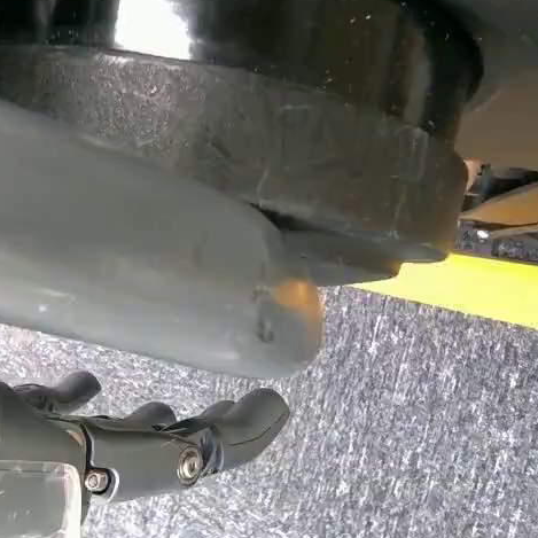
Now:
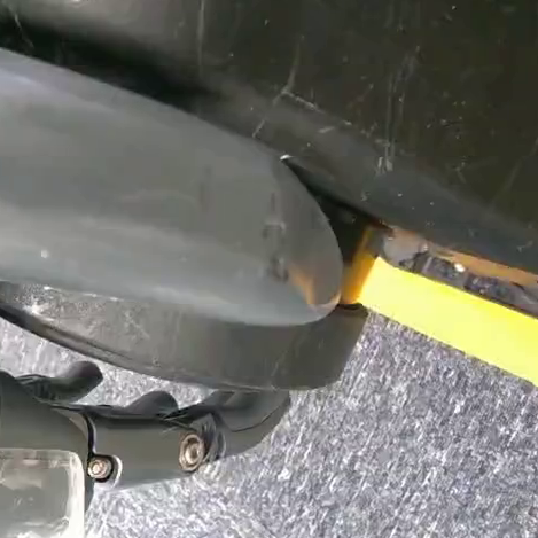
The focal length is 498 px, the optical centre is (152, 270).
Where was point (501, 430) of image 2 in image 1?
out of view
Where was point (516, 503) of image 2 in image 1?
out of view
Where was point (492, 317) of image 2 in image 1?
[527, 280]
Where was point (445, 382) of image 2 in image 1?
[493, 357]
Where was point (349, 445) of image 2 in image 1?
[406, 443]
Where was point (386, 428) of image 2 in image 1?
[441, 417]
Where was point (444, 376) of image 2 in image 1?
[491, 351]
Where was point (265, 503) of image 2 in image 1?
[328, 522]
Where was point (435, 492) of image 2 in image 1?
[510, 477]
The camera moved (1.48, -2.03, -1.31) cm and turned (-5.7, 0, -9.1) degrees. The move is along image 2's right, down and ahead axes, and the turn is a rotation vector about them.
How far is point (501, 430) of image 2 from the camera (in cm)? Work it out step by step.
Match in image 1: out of view, so can't triangulate
Estimated depth ≈ 36.6 cm
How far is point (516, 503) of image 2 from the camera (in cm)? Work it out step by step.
Match in image 1: out of view, so can't triangulate
Estimated depth ≈ 35.6 cm
